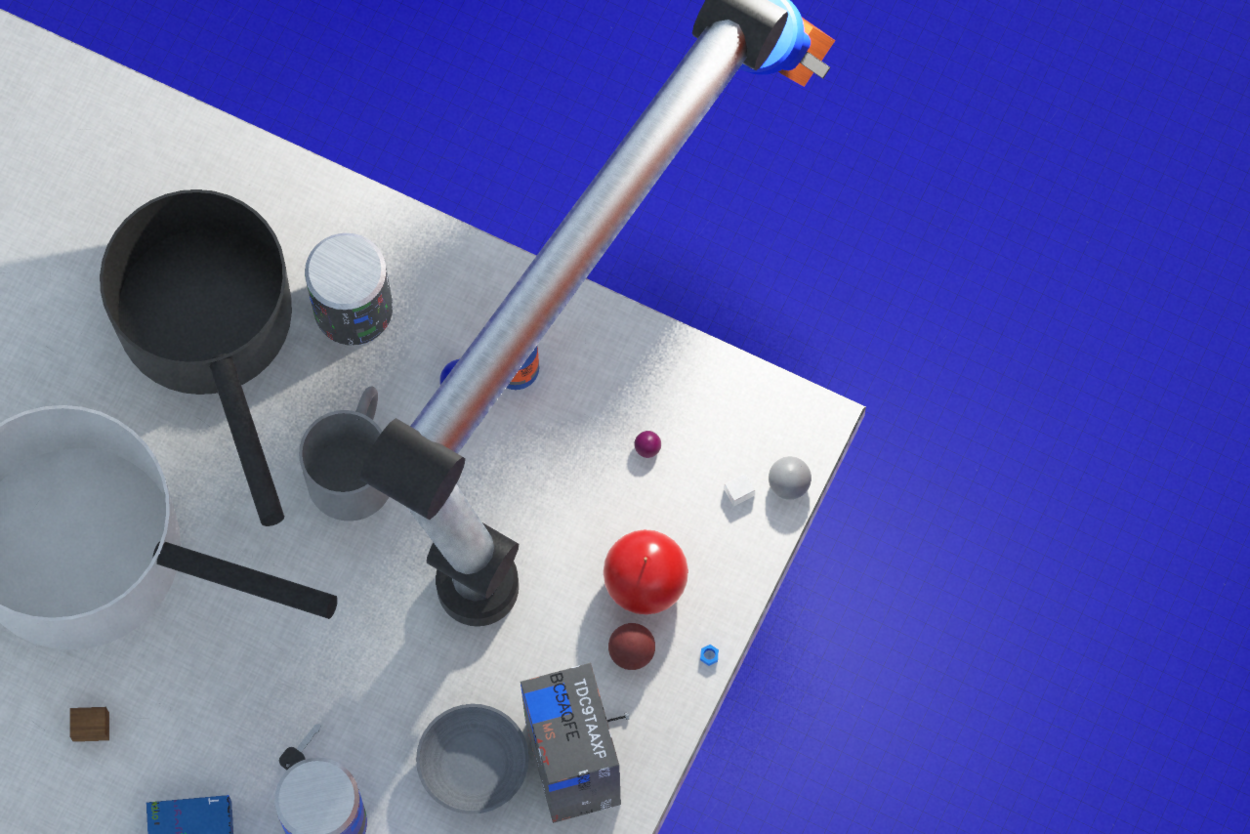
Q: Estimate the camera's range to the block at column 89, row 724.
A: From where the picture was taken, the block at column 89, row 724 is about 3.64 metres away.
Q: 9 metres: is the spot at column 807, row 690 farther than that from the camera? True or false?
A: False.
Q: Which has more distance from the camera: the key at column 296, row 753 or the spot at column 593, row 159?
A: Given the spot at column 593, row 159 and the key at column 296, row 753, the farther one from the lens is the spot at column 593, row 159.
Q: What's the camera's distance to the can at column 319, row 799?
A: From the viewpoint of this photo, the can at column 319, row 799 is 3.53 metres away.
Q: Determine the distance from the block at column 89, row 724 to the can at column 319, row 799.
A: A string stretched from the block at column 89, row 724 to the can at column 319, row 799 would measure 0.25 metres.
